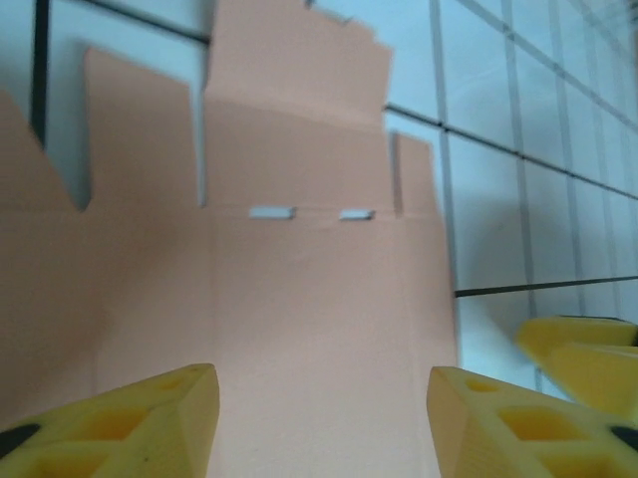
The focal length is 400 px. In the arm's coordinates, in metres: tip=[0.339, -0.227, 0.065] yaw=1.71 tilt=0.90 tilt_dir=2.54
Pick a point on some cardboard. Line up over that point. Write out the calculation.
Cardboard: at (320, 316)
Going straight down, the gripper lands at: (217, 359)
Error right in the picture ≈ 0.045 m
Error up in the picture ≈ 0.014 m
Picture right, in the arm's axes = (cos(yaw), sin(yaw)) = (cos(1.71), sin(1.71)) = (-0.139, 0.990)
Picture up, in the arm's axes = (-sin(yaw), cos(yaw)) = (-0.990, -0.139)
Move = error right * picture right + error up * picture up = 0.045 * (-0.139, 0.990) + 0.014 * (-0.990, -0.139) = (-0.020, 0.043) m
New position = tip + move = (0.339, -0.227) + (-0.020, 0.043) = (0.319, -0.184) m
Distance to move = sqrt((-0.020)^2 + 0.043^2) = 0.047 m
Already lined up (within 0.02 m)? 0.047 >= 0.02, so no
